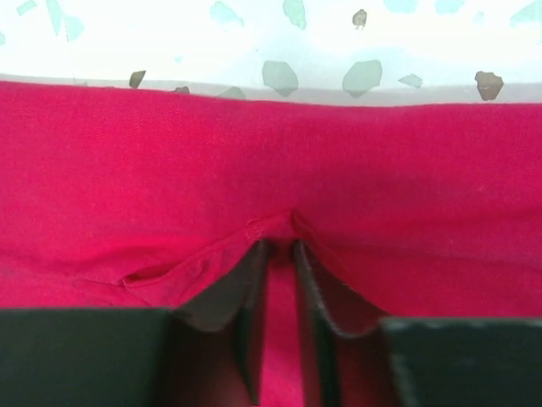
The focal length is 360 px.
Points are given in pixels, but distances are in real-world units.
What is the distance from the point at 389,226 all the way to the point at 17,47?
17.9 cm

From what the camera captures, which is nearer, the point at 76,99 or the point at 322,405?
the point at 322,405

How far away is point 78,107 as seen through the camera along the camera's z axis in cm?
15.6

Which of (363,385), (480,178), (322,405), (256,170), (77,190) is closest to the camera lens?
(363,385)

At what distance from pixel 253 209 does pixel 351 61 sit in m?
0.068

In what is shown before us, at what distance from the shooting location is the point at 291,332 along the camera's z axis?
16.5cm

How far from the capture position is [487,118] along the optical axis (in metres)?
0.117

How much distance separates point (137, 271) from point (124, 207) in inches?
1.40

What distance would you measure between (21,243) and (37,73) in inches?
3.45

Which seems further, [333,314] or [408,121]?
[408,121]

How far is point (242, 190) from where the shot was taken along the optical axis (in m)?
0.145

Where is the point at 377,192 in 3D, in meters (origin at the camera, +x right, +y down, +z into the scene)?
(0.039, -0.004, 0.132)

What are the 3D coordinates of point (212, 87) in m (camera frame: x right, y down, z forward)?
(-0.024, -0.048, 0.150)

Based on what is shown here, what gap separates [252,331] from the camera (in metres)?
0.076

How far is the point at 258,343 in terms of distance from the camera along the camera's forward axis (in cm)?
9.4

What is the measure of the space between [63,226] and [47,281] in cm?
4.3

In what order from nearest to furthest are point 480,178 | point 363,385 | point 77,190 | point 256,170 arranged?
1. point 363,385
2. point 480,178
3. point 256,170
4. point 77,190

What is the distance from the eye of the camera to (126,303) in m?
0.189

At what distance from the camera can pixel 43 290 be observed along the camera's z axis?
0.664ft

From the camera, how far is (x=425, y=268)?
143 mm

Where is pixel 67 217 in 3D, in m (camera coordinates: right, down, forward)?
(-0.098, 0.007, 0.176)

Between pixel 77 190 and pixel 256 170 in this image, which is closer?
pixel 256 170

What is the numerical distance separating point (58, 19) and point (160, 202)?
0.089m
